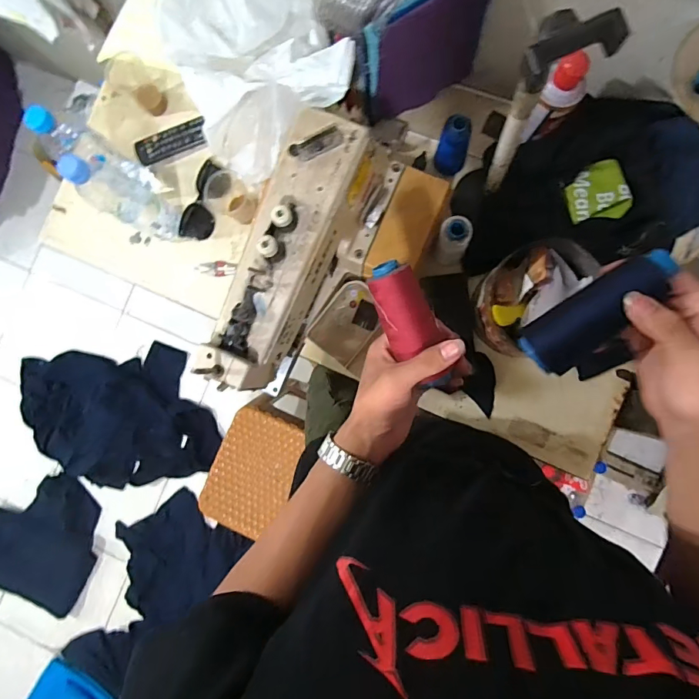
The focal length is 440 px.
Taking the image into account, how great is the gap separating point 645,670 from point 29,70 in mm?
2263

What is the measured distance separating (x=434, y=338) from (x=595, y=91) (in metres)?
0.510

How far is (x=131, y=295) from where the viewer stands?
5.039ft

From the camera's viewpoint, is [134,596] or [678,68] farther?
[134,596]

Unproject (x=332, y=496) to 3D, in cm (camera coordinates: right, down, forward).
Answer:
(-1.6, 13.4, 39.6)

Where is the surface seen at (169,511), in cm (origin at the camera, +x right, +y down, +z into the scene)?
(-58.1, 52.4, 141.0)

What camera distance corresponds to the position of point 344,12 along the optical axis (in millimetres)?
531

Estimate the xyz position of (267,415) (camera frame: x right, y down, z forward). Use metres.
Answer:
(-0.194, 0.156, 1.031)

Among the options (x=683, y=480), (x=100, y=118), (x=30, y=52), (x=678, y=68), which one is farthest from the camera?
(x=30, y=52)

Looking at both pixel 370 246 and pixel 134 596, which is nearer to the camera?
pixel 370 246

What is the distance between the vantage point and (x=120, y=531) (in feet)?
4.762

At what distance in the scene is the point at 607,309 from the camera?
0.340 metres

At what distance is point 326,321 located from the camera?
0.657 m

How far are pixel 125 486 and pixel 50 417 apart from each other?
34.2 cm

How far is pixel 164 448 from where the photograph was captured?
145.5 cm

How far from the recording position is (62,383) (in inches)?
60.01

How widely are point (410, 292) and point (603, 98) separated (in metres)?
0.503

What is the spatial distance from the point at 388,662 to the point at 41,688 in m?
1.816

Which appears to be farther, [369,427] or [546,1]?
[546,1]

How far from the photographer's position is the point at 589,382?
0.683 m

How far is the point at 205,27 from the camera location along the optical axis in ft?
1.850

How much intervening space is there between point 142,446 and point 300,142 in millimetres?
1266

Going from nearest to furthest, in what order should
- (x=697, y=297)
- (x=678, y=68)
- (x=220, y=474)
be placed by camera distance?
(x=697, y=297), (x=678, y=68), (x=220, y=474)
